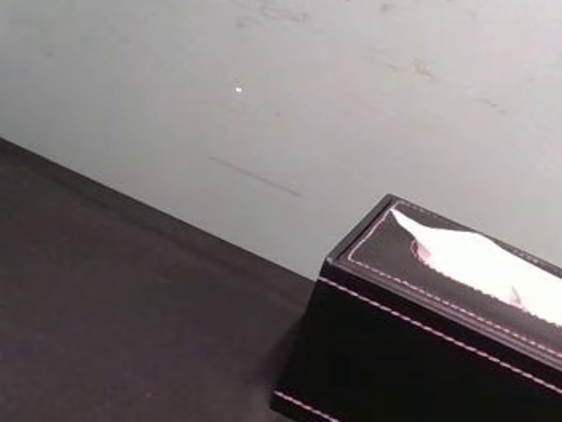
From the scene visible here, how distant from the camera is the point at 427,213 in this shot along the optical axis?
0.387 metres

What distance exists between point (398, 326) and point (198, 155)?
0.541m

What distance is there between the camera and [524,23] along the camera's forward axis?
616mm

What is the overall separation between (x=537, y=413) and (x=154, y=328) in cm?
21.6

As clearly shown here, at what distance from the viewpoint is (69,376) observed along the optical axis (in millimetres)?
317

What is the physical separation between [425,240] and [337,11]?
0.404m

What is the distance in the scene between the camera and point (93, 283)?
395 millimetres

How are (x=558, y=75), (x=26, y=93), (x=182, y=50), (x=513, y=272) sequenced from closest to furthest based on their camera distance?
1. (x=513, y=272)
2. (x=558, y=75)
3. (x=182, y=50)
4. (x=26, y=93)

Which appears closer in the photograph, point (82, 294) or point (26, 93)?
point (82, 294)

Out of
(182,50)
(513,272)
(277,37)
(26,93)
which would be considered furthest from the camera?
(26,93)

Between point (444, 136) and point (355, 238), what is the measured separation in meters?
0.385

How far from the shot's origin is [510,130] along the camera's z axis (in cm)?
64.7

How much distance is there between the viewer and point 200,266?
44.8 centimetres

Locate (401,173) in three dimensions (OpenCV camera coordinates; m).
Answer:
(0.135, -0.041, 0.703)

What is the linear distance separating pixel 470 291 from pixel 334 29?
0.444m

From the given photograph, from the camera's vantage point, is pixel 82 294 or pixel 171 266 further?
pixel 171 266

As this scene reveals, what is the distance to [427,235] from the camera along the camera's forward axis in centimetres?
35.5

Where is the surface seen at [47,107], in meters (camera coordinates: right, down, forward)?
(-0.308, -0.134, 0.861)

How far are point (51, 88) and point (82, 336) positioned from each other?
583 millimetres

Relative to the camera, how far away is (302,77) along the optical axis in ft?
2.351

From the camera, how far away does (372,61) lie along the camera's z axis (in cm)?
68.2

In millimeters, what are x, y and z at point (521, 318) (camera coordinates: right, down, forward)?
(119, 53, 303)
